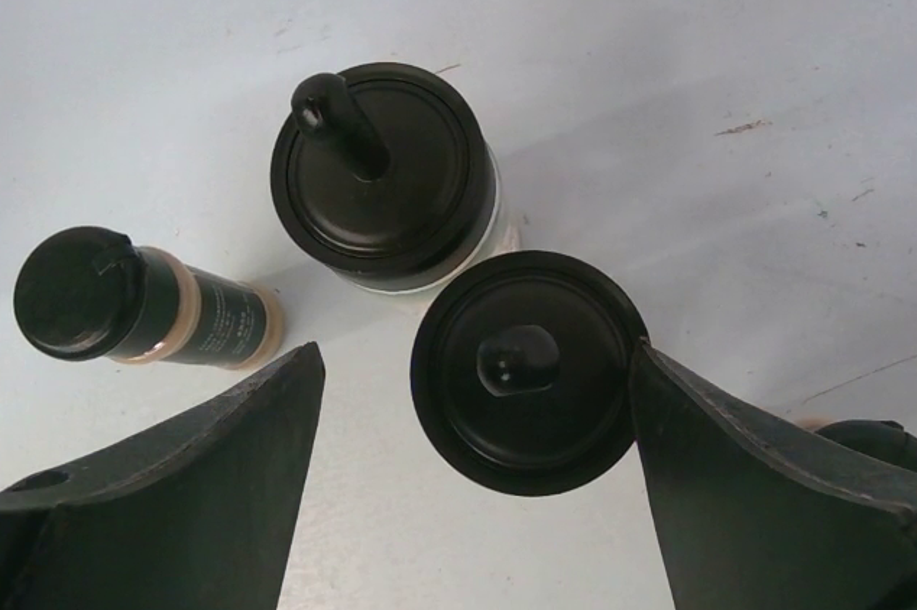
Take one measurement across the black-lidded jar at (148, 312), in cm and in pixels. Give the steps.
Physical size: about 3.8 cm
Opposite edges: (146, 361), (152, 247)
Size in pixels = sqrt((152 - 146)^2 + (361 - 247)^2) = 114 px
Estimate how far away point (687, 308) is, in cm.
25.9
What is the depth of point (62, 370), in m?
0.295
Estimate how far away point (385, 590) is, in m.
0.257
